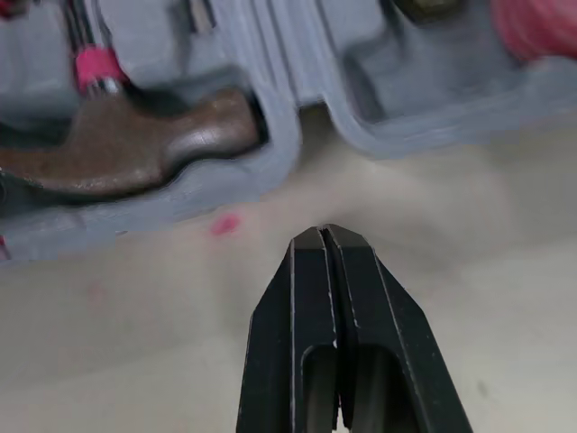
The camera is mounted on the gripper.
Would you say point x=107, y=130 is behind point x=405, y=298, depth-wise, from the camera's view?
yep
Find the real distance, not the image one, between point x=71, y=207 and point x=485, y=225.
11.3 cm
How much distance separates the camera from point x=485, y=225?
10.2 cm
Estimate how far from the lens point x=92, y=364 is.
10.4 cm
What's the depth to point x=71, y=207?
8.9 cm
